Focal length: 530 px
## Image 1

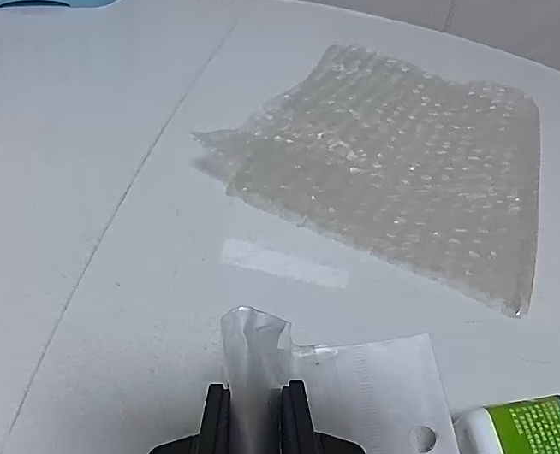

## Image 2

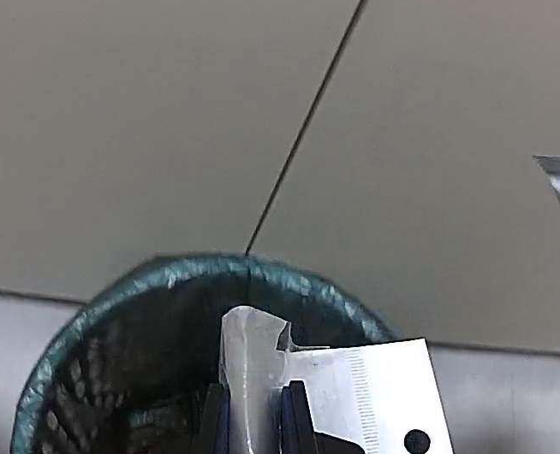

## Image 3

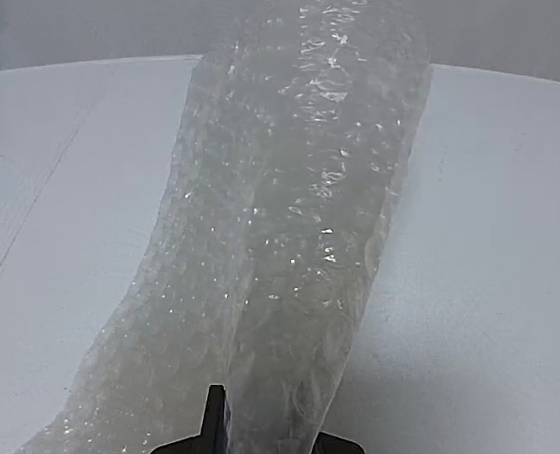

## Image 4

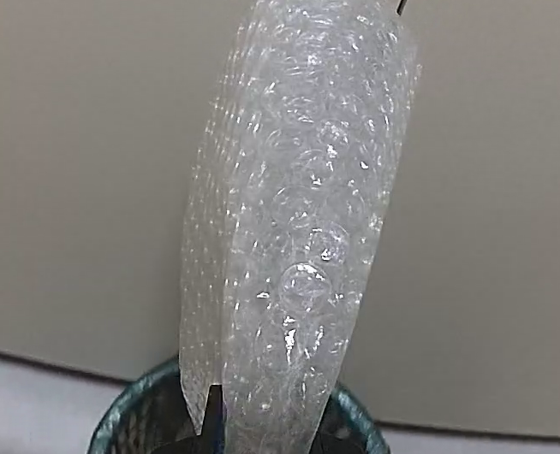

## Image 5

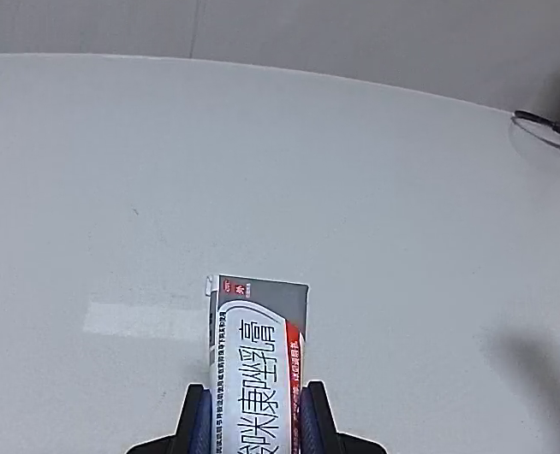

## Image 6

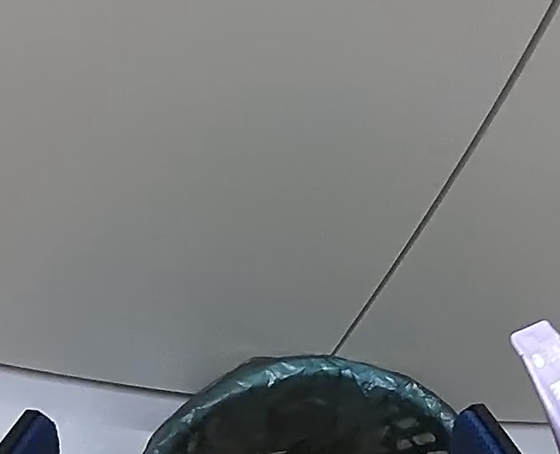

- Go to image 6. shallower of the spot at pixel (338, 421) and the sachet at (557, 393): The sachet at (557, 393)
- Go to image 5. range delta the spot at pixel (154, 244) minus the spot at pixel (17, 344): 7.4 cm
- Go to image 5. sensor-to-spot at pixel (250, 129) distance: 41.5 cm
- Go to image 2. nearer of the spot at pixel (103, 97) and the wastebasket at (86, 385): The spot at pixel (103, 97)
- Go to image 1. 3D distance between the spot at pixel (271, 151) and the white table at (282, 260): 8.4 cm
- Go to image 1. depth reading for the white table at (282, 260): 23.9 cm
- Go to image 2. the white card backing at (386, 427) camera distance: 12.6 cm
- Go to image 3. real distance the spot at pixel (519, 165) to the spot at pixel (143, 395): 25.0 cm
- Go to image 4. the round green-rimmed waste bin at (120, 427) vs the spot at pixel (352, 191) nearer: The spot at pixel (352, 191)
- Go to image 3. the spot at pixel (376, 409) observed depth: 18.6 cm
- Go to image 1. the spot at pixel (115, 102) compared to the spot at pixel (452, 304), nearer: The spot at pixel (452, 304)
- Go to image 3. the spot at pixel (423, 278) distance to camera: 23.3 cm
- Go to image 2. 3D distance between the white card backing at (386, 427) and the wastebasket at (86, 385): 30.0 cm
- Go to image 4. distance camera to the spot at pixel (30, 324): 48.4 cm
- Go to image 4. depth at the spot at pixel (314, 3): 15.8 cm
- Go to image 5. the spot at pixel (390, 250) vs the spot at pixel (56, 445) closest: The spot at pixel (56, 445)
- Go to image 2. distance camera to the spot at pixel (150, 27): 18.6 cm
